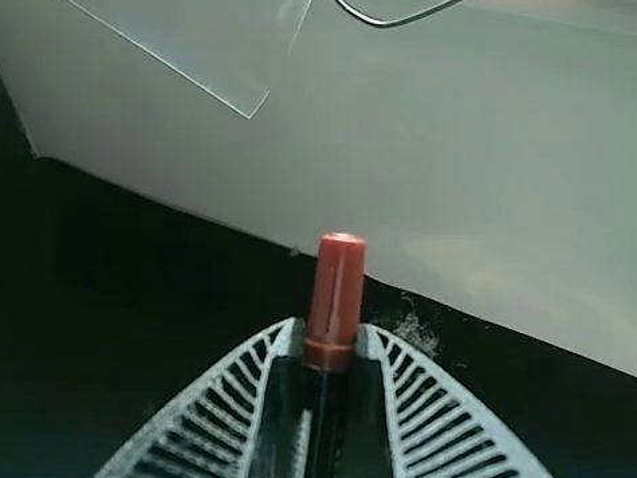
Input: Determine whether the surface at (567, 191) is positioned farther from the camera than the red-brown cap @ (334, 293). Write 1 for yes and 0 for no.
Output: 1
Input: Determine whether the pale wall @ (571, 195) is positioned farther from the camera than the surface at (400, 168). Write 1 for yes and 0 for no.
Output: 0
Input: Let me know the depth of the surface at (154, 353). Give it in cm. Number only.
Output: 47.7
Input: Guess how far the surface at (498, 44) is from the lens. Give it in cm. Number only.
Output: 30.8
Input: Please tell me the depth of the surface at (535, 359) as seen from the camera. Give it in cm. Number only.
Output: 43.9
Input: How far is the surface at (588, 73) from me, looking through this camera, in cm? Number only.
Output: 29.0
